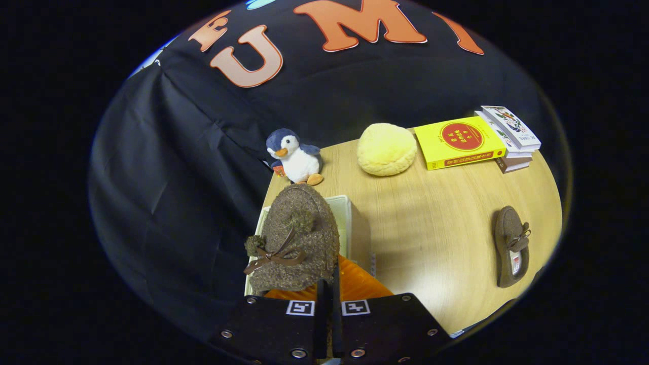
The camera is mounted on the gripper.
How far away does pixel (409, 268) sit from the point where this was shot? approximately 28.5 centimetres
What distance is there between the penguin toy located at (295, 157) and the wooden table located at (431, 228)? approximately 42.1 centimetres
Let me know the depth of the penguin toy located at (295, 157). approximately 47.4 centimetres
Quick one: depth of the open storage box located at (350, 216)? approximately 23.3 centimetres
From this vantage point, how far off is pixel (201, 233)? approximately 56.4 centimetres
